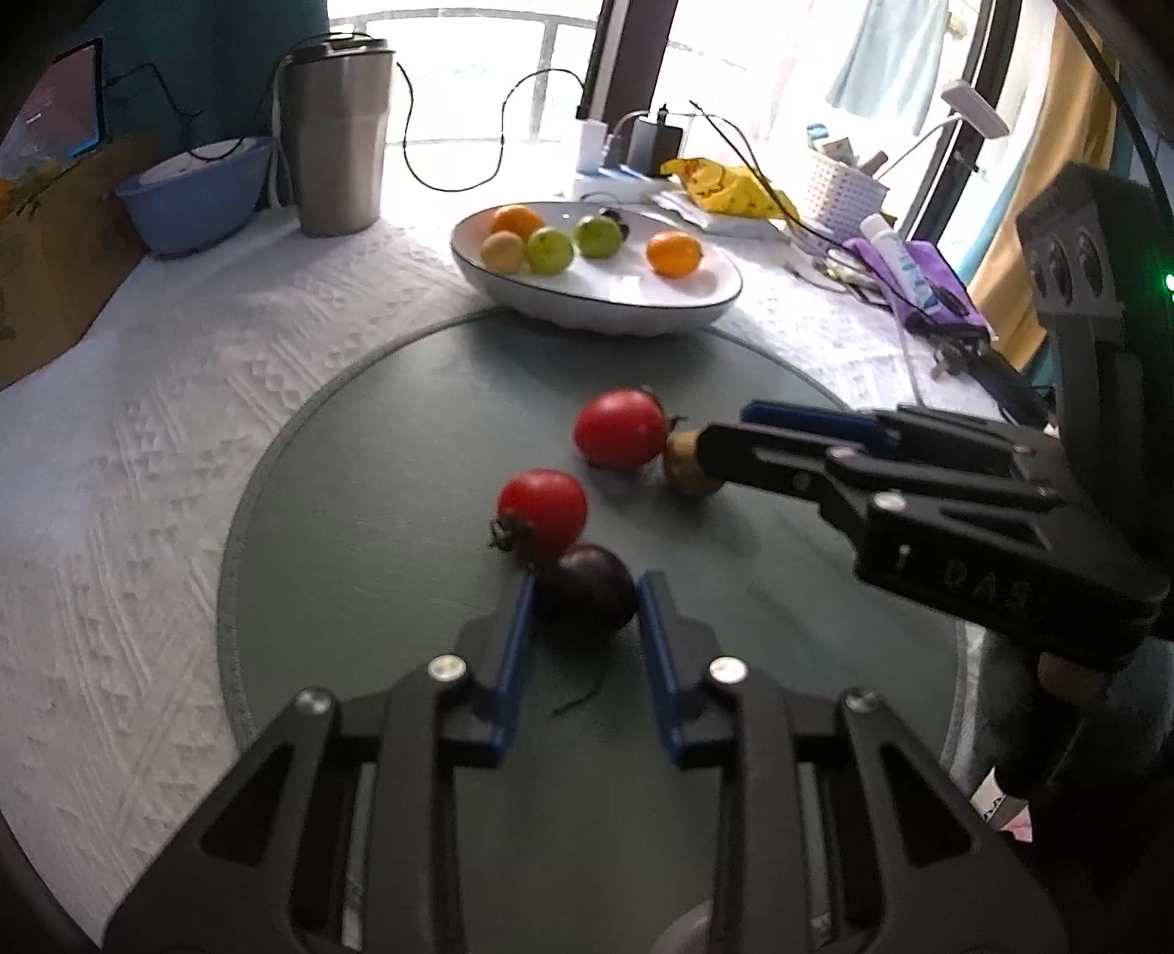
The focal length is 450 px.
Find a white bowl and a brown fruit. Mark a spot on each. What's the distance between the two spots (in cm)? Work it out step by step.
White bowl: at (629, 310), depth ~ 18.9 cm
Brown fruit: at (687, 478), depth ~ 15.5 cm
Difference in the image plane ~ 7.6 cm
Depth difference = 18.9 - 15.5 = 3.4 cm
Distance = sqrt(difference in the image plane**2 + depth difference**2) = sqrt(7.6**2 + 3.4**2) = 8.3 cm
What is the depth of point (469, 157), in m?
0.47
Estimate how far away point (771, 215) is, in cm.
39.0
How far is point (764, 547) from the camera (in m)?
0.16
